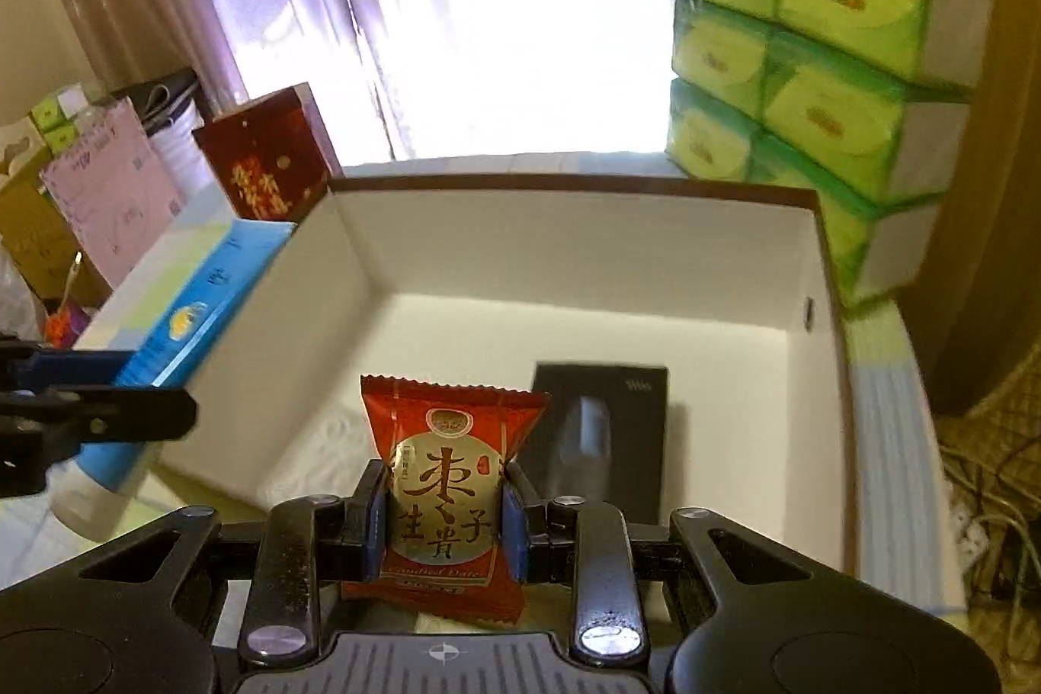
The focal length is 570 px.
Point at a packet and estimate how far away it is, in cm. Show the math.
Location: (446, 443)
Endpoints: (428, 612), (454, 387)
Span in pixels = √((454 - 428)² + (612 - 387)²) = 226 px
Actual span ≈ 5.4 cm
Depth = focal length · actual span / span in pixels = 570 · 5.4 / 226 = 13.6 cm
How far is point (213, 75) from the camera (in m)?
1.436
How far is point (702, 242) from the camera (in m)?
0.325
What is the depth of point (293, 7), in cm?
128.1
